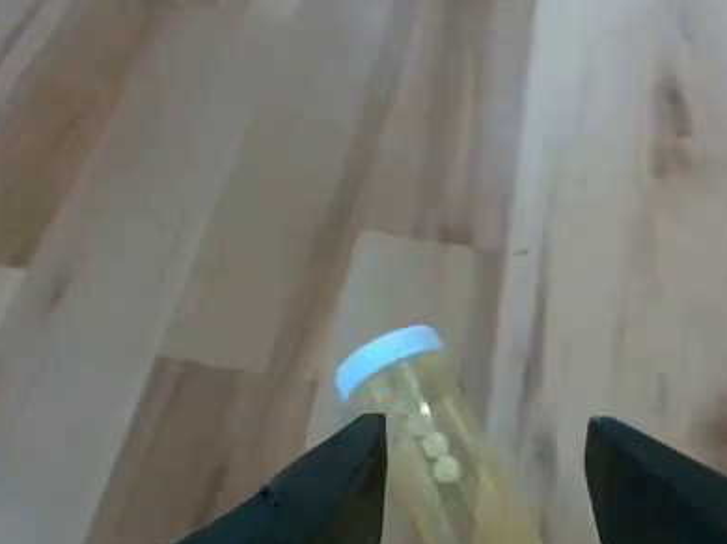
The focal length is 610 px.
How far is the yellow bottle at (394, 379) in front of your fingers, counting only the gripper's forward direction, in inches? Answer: Approximately 1.1 in
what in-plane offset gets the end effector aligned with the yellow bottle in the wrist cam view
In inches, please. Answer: 0.8 in to the left, 0.0 in up
